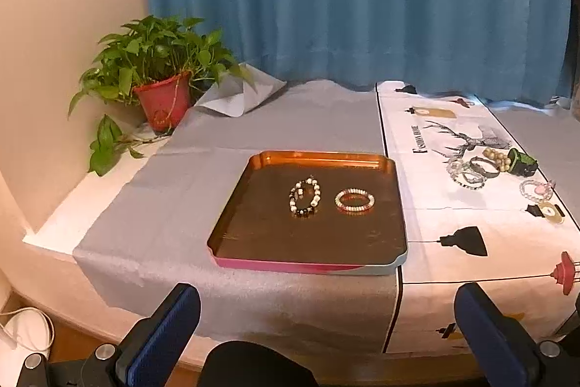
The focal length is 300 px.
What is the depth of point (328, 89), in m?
0.861
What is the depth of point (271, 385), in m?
0.249
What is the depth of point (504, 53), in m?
0.657
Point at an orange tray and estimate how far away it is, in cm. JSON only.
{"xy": [256, 234], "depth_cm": 40.3}
